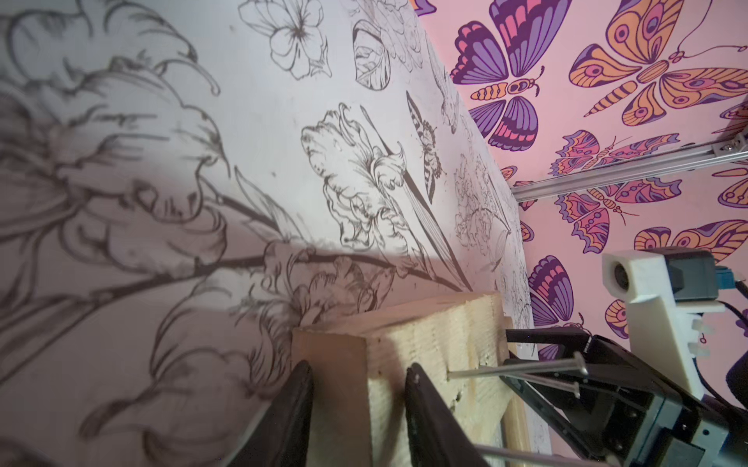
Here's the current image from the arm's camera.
What forward distance along the tool axis separates the fingertips from the wood block at (445, 333) in cm? No need to be exact.
Roughly 3 cm.
Is the wood block at (445, 333) sitting left or right of the fingertips?
Right.
